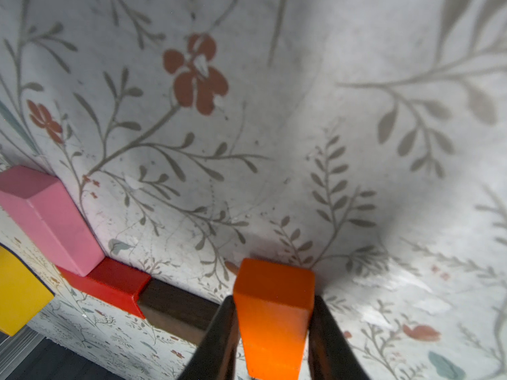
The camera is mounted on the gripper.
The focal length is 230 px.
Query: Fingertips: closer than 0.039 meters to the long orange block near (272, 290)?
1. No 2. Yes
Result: 2. Yes
